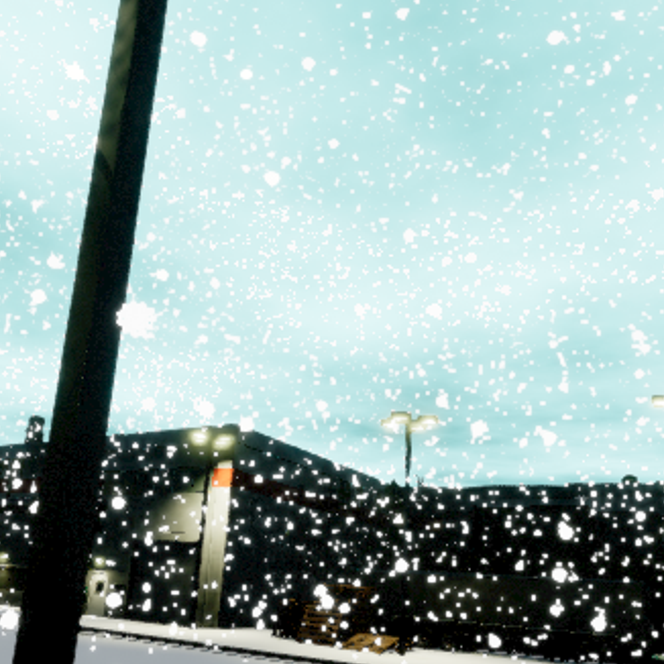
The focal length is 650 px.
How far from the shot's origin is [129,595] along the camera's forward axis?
115ft

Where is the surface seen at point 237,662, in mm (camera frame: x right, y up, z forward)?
(-3278, -11501, 20885)

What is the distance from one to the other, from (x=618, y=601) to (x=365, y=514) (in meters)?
21.2

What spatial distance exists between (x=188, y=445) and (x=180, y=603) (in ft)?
29.1

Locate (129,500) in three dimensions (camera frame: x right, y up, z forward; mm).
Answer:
(-12277, -10333, 37650)

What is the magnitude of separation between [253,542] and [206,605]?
4556 millimetres

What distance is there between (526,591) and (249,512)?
597 inches

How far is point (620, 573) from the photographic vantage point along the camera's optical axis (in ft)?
110

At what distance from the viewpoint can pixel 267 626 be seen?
3515 centimetres

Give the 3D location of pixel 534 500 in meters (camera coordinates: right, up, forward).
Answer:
(14.80, -12.67, 47.28)

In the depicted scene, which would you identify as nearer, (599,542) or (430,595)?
(430,595)

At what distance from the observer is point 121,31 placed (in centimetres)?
362

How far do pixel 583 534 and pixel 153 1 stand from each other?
36.9 meters

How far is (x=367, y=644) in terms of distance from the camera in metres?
25.7

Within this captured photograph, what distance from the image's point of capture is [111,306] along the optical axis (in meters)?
3.05

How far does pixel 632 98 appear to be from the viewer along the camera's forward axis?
1103 cm

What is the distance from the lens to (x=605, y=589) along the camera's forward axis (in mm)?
29610

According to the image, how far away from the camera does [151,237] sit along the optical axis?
13371 millimetres

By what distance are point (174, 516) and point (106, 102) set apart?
3502cm
